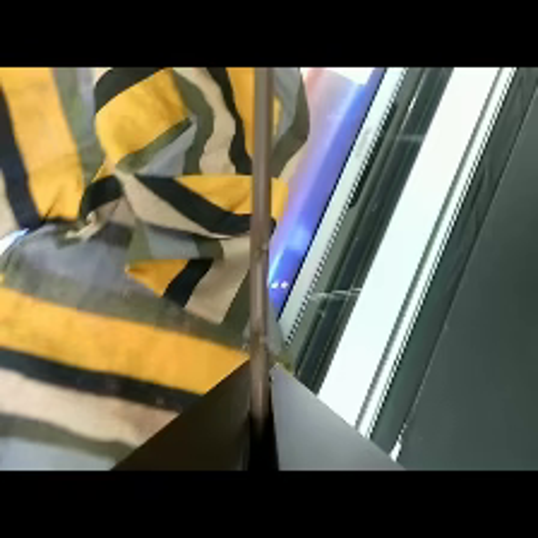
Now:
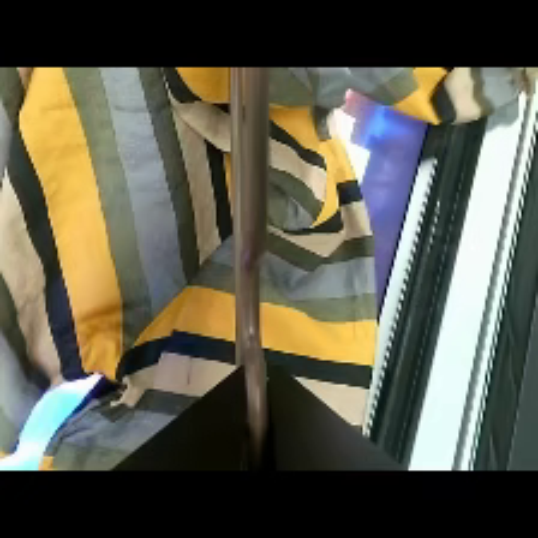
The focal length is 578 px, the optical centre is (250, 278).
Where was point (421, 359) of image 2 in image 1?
[430, 92]
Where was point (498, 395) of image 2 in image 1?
[501, 130]
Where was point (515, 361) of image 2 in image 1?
[523, 99]
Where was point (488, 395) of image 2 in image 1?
[491, 130]
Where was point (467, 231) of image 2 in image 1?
out of view
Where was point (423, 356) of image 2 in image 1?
[432, 90]
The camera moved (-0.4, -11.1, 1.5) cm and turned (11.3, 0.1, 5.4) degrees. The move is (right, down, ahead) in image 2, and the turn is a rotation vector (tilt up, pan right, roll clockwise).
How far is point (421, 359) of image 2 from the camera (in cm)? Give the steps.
Same point in image 1: (430, 92)
Lens distortion: small
Corrected for the turn = (430, 92) rotated by (-11.3, -0.1, -5.4) degrees = (409, 197)
Disparity in y = 197 - 359 = -162 px
Pixels from centre = 197 - 278 = -81 px
Depth = (focal length · move down - pixels from centre · move ahead) / disparity = (578 · (-11.1) - (-81) · 1.5) / (-162) = (-6415.8 - (-121.5)) / (-162) = -6294.3 / (-162) = 38.9 cm
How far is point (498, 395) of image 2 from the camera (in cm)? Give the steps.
Same point in image 1: (501, 130)
Lens distortion: small
Corrected for the turn = (501, 130) rotated by (-11.3, -0.1, -5.4) degrees = (482, 225)
Disparity in y = 225 - 395 = -170 px
Pixels from centre = 225 - 278 = -53 px
Depth = (focal length · move down - pixels from centre · move ahead) / disparity = (578 · (-11.1) - (-53) · 1.5) / (-170) = (-6415.8 - (-79.5)) / (-170) = -6336.3 / (-170) = 37.3 cm
